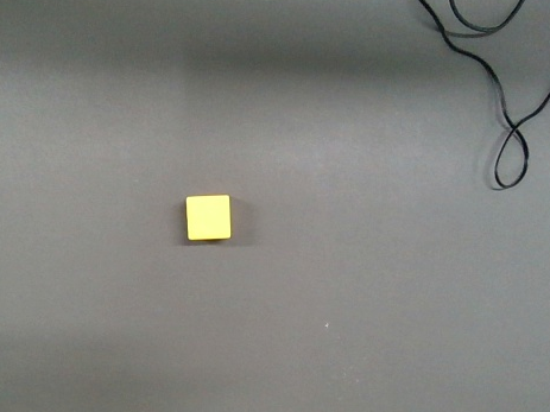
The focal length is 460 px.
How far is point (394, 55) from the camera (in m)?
0.551
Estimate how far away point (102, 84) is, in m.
0.569
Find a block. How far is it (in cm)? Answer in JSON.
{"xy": [209, 217], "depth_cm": 53.8}
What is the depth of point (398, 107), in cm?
56.0
